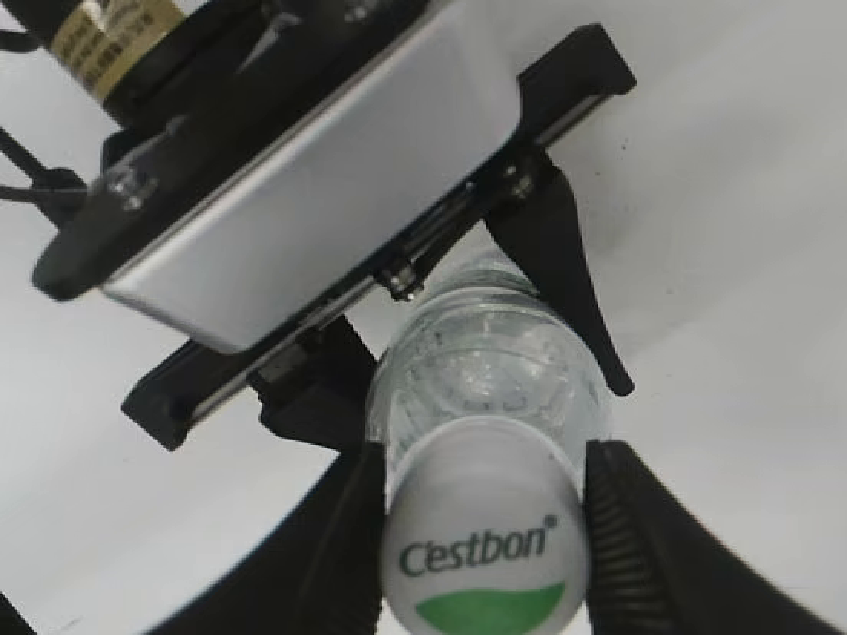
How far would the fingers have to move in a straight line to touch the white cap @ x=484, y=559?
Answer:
The gap is 0.8 inches.
